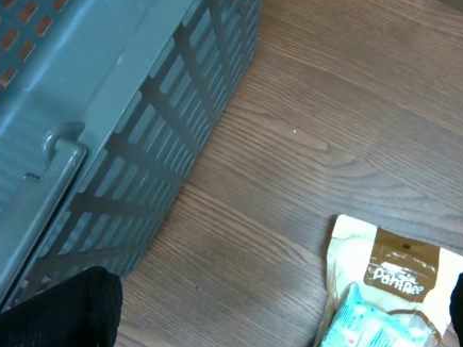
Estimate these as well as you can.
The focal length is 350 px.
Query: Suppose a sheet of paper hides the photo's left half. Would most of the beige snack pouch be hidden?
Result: No.
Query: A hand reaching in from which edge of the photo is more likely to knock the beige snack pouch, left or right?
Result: Right.
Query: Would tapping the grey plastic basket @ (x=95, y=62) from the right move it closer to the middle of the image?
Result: No.
